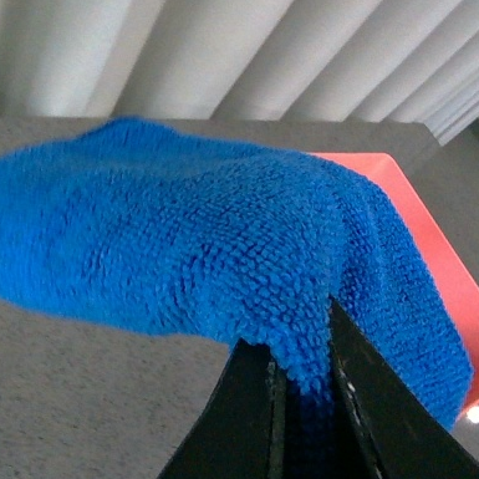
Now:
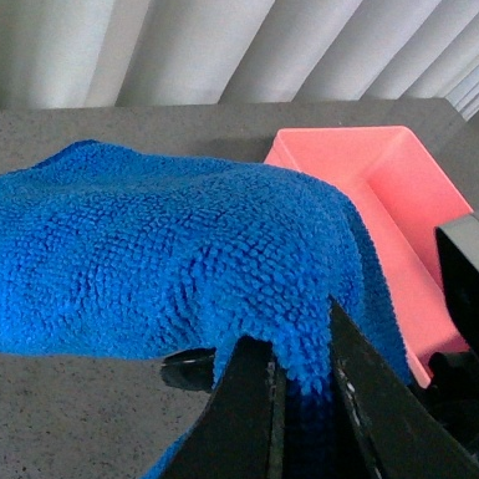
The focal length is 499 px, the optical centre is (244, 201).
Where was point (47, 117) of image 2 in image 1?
[46, 125]
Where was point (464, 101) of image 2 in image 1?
[441, 128]
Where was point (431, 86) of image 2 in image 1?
[411, 111]
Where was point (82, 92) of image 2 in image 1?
[82, 102]
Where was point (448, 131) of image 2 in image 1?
[424, 155]
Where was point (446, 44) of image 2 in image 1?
[428, 73]
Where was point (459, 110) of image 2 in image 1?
[436, 136]
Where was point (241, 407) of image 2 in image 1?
on the gripper
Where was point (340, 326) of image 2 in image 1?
on the gripper
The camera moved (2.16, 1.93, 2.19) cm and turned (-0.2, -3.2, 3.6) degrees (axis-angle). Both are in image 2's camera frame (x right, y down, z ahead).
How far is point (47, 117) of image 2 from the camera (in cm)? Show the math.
Match in image 1: (46, 125)
Lens distortion: small
Without the rotation = (46, 125) rotated by (0.2, 3.2, -3.6) degrees = (73, 136)
Parallax in x = 73 - 47 = 26 px
Pixels from centre = 73 - 244 = -171 px
Depth = (focal length · move right - pixels from centre · move ahead) / parallax = (499 · 2.16 - (-171) · 2.19) / 26 = (1077.84 - (-374.49)) / 26 = 1452.33 / 26 = 55.9 cm
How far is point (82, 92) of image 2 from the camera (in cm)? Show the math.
Match in image 1: (82, 102)
Lens distortion: small
Without the rotation = (82, 102) rotated by (0.2, 3.2, -3.6) degrees = (106, 111)
Parallax in x = 106 - 82 = 24 px
Pixels from centre = 106 - 244 = -138 px
Depth = (focal length · move right - pixels from centre · move ahead) / parallax = (499 · 2.16 - (-138) · 2.19) / 24 = (1077.84 - (-302.22)) / 24 = 1380.06 / 24 = 57.5 cm
